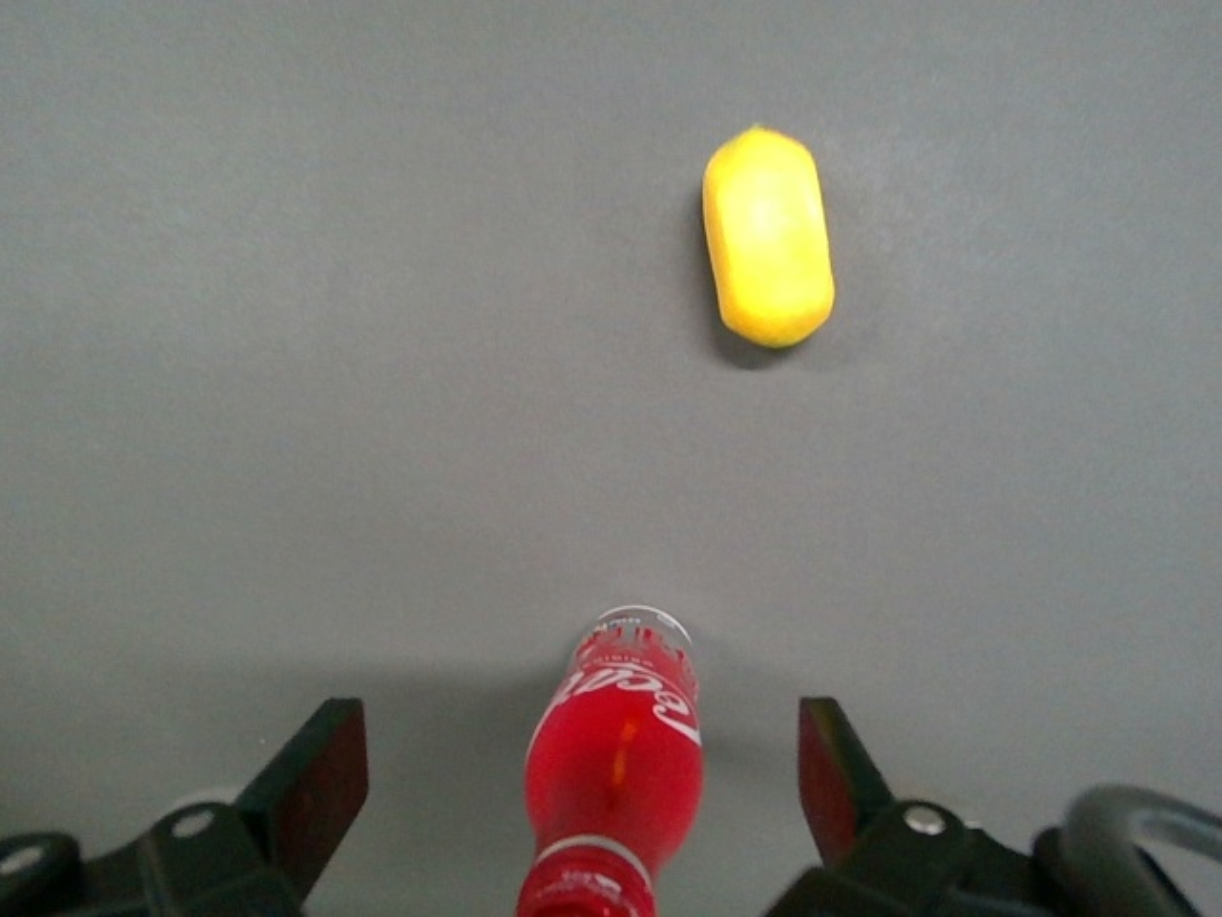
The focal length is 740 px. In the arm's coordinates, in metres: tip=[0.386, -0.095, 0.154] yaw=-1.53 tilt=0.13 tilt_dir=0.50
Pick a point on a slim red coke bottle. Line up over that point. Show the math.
Slim red coke bottle: at (615, 765)
Going straight down, the gripper lands at: (622, 575)
Offset right in the image ≈ 0.006 m
Offset up in the image ≈ -0.024 m
Image right, in the arm's axes = (cos(yaw), sin(yaw)) = (cos(-1.53), sin(-1.53)) = (0.041, -0.999)
Image up, in the arm's axes = (-sin(yaw), cos(yaw)) = (0.999, 0.041)
Move = offset right × image right + offset up × image up = 0.006 × (0.041, -0.999) + (-0.024) × (0.999, 0.041) = (-0.024, -0.007) m
Goal = tip + move = (0.386, -0.095) + (-0.024, -0.007) = (0.362, -0.102) m
Distance to move = √((-0.024)² + (-0.007)²) = 0.025 m
Lined up already (within 0.02 m)? 0.025 ≥ 0.02, so no
